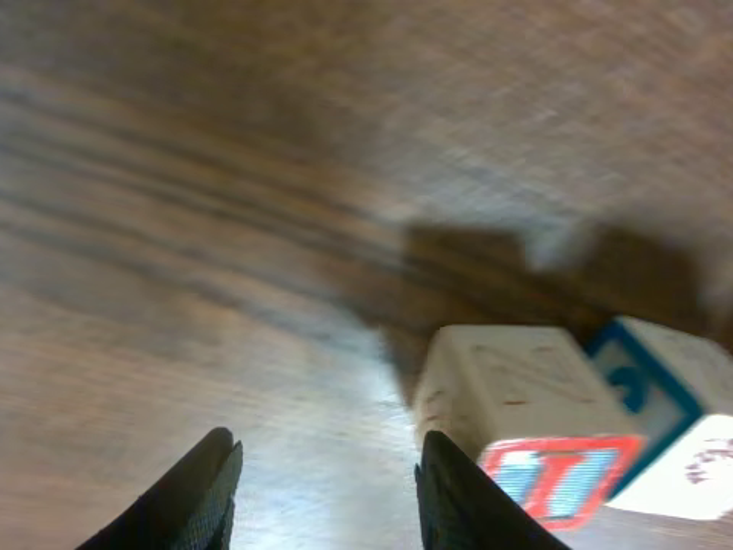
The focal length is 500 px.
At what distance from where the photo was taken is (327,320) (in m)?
0.102

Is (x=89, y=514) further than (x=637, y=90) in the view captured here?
Yes

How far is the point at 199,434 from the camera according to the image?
11.4cm

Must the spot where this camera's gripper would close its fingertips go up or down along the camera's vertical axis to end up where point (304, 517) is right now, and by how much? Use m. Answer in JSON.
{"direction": "down", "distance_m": 0.034}

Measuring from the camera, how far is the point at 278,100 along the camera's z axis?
0.076 meters

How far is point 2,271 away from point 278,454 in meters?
0.074

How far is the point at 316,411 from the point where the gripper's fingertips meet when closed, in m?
0.022

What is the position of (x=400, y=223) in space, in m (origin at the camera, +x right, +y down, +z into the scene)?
(0.006, -0.009, 0.092)

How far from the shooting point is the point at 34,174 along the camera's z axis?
0.074 meters

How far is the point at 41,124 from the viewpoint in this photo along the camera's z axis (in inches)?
2.79

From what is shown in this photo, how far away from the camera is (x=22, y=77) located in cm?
6.7

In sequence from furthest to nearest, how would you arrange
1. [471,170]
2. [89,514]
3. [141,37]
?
[89,514] → [471,170] → [141,37]

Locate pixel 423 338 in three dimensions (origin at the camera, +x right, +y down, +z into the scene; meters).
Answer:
(0.012, 0.014, 0.109)

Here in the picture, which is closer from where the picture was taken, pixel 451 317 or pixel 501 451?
pixel 501 451

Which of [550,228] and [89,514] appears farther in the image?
[89,514]

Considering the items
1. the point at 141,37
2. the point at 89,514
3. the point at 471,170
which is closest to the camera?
the point at 141,37

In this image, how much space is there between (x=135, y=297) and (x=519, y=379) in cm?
7.5

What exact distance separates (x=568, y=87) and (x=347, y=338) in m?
0.062

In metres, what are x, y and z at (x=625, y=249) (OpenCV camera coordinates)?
(0.053, -0.005, 0.105)

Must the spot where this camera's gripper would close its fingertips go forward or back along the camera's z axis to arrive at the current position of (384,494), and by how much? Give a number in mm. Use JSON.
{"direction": "forward", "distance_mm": 44}

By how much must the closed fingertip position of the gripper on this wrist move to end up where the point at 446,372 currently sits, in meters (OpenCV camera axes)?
(0.024, -0.015, 0.009)

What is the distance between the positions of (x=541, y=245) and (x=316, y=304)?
4.6 centimetres

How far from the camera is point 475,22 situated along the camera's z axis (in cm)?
7.5

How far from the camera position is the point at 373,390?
115 mm

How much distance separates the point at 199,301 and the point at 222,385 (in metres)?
0.023

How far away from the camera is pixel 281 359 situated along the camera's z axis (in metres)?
0.105
